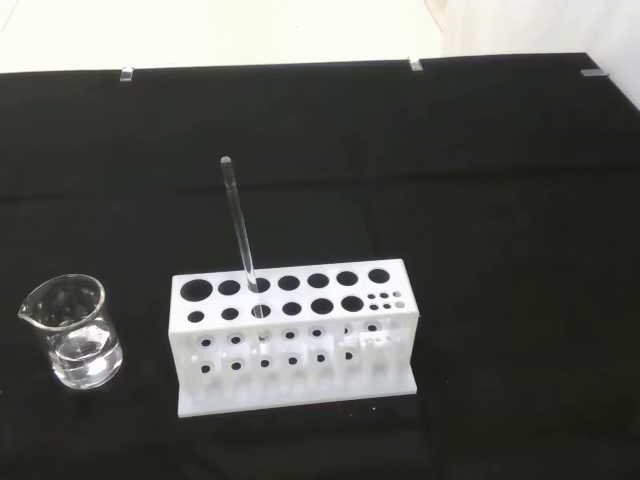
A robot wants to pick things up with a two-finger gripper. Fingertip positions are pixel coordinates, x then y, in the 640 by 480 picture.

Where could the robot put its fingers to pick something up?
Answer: [[17, 341], [118, 303]]

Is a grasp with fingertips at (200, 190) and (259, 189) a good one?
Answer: Yes

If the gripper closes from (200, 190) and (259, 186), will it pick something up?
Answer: Yes

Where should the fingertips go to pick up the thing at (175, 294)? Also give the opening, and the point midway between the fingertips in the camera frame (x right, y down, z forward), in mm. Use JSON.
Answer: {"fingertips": [[214, 181], [257, 183]], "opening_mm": 35, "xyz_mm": [-71, -47, 493]}

